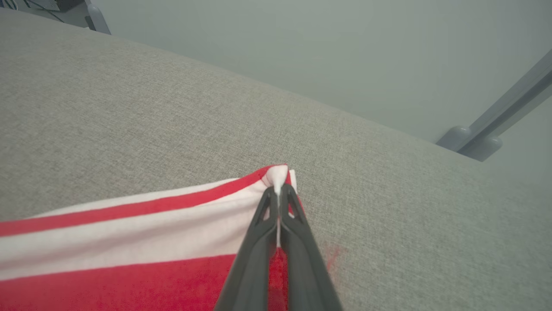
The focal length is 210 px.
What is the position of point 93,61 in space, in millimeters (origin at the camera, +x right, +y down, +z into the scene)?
(-165, -102, 186)

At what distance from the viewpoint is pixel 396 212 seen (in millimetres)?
130

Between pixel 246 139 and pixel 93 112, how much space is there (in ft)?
0.36

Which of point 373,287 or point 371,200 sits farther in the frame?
point 371,200

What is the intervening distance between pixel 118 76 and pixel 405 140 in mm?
248

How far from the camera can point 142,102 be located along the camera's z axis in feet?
0.52

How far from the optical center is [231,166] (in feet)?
0.44

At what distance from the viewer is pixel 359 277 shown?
0.10 meters

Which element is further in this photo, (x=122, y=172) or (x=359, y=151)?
(x=359, y=151)

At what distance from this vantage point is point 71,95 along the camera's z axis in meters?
0.15

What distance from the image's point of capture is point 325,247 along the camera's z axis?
0.11 m

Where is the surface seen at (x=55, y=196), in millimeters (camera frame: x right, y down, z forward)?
(-116, 12, 108)

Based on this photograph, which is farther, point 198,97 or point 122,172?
point 198,97

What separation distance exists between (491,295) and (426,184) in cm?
7.2

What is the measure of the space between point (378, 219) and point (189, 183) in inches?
4.43

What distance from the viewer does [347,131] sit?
0.17 metres

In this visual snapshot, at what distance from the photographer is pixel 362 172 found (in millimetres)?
146

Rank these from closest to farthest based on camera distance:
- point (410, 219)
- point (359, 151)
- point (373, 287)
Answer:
point (373, 287) → point (410, 219) → point (359, 151)

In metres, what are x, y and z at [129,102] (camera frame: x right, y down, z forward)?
(-0.110, -0.054, 0.157)

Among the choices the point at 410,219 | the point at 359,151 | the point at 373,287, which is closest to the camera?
the point at 373,287

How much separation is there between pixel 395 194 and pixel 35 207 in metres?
0.20

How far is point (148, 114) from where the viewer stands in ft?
0.49

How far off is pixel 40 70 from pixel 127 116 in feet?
0.36
